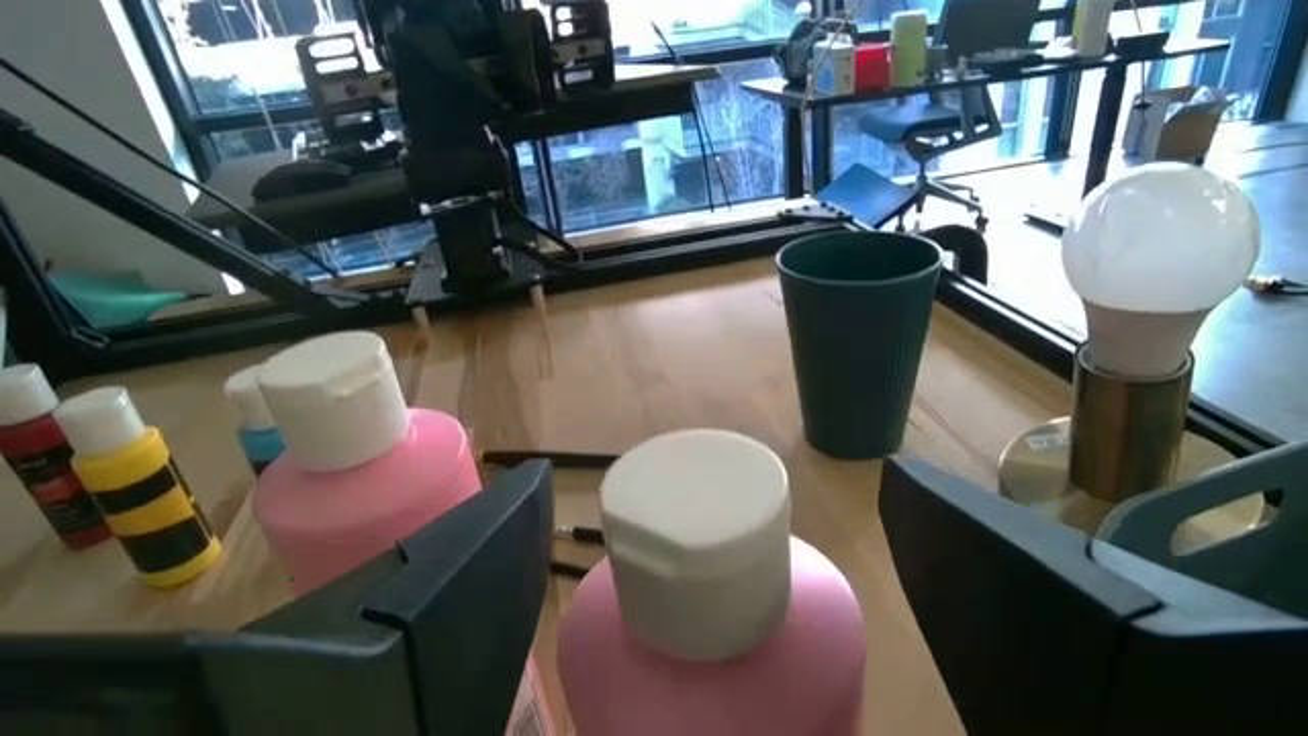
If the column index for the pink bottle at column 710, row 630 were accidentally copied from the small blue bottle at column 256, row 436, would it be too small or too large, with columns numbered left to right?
too small
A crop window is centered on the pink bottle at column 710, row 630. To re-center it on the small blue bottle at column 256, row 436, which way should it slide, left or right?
left
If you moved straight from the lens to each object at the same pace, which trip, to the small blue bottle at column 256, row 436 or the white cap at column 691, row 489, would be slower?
the small blue bottle
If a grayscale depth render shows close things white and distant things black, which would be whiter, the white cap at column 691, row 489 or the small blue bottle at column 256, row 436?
the white cap
